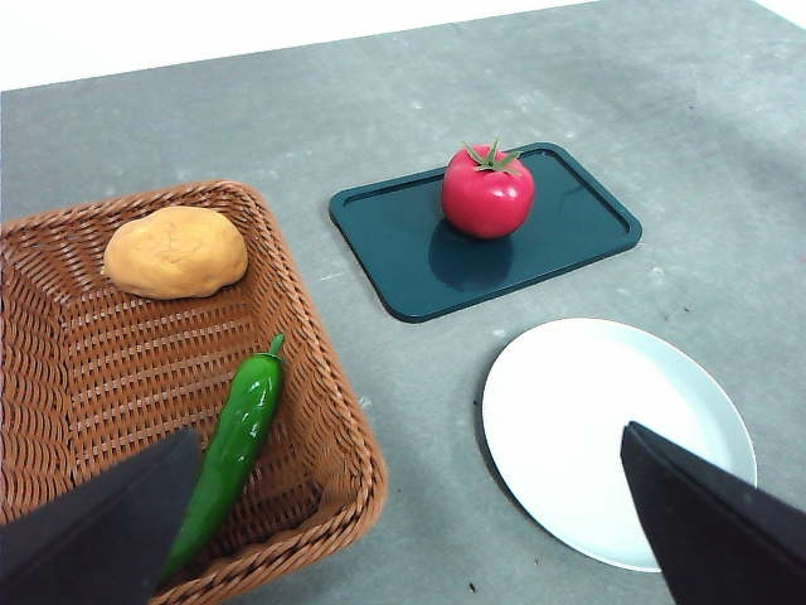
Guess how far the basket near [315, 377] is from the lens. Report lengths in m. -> That's 0.355 m.
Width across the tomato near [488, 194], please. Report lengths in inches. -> It's about 3.2 in across.
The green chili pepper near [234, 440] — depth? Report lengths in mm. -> It's about 338 mm away.
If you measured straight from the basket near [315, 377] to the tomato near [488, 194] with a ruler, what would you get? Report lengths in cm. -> Just about 22.2 cm.
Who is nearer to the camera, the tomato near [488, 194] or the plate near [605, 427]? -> The plate.
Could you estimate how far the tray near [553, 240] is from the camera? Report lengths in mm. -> I'd say 536 mm.
